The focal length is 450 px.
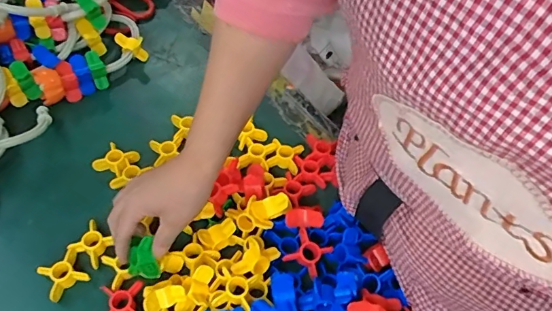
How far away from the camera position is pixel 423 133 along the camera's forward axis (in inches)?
9.28

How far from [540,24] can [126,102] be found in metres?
0.56

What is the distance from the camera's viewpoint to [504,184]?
0.21m

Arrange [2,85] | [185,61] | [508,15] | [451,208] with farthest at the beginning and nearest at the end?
[185,61] → [2,85] → [451,208] → [508,15]

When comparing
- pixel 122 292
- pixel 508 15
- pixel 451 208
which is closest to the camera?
pixel 508 15

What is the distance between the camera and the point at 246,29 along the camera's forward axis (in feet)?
1.23

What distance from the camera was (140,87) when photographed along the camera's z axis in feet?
2.14

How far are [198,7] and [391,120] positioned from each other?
60.5 centimetres

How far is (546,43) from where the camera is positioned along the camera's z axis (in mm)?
158

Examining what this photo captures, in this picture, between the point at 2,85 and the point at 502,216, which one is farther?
the point at 2,85

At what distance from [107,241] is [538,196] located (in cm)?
42.4

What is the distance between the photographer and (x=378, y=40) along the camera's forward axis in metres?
0.22

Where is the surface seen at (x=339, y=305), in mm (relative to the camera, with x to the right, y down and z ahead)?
(61, 145, 437)

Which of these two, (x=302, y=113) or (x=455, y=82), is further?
(x=302, y=113)

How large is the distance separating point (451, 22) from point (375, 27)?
4.0 centimetres

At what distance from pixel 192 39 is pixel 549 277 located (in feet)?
2.00

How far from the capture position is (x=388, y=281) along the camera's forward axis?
18.63 inches

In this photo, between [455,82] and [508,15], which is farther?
[455,82]

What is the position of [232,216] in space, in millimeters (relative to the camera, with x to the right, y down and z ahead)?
(-49, 67, 497)

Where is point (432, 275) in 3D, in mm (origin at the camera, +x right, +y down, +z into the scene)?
(127, 98, 372)

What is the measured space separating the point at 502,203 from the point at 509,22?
0.09 meters

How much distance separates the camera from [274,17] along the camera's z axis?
14.60 inches

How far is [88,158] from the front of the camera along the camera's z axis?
571 mm
